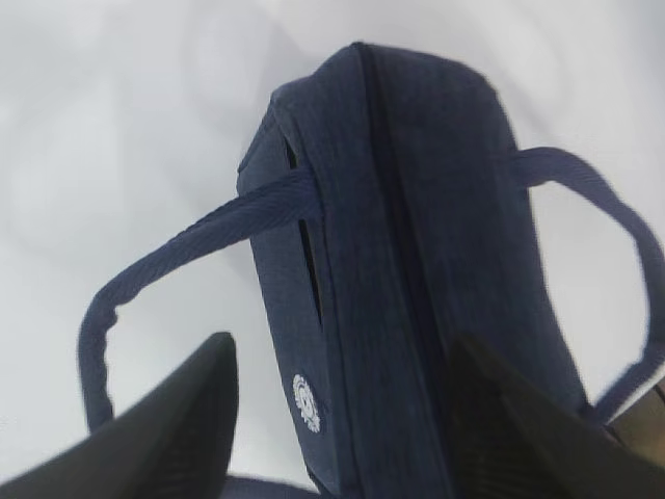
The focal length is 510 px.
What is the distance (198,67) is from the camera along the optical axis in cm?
35.3

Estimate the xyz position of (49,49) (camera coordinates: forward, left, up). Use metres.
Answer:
(0.344, 0.189, 0.122)

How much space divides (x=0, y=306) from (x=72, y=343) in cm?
5.0

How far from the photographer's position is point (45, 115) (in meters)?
0.340

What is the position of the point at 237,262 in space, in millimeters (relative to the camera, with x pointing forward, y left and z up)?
(347, 65, -20)

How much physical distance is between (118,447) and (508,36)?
0.395m

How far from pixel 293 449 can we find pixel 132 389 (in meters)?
0.112

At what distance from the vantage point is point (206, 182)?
34.9cm

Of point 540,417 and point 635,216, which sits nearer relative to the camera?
point 540,417

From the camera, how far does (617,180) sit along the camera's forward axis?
15.34 inches

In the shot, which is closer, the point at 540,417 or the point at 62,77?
the point at 540,417

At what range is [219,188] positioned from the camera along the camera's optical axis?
349 millimetres

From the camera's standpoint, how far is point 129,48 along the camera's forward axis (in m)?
0.350

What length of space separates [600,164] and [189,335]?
323mm

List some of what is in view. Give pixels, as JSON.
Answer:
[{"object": "small white emblem", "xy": [307, 402]}]

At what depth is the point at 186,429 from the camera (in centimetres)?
8.2

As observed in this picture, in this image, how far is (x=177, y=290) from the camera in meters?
0.341
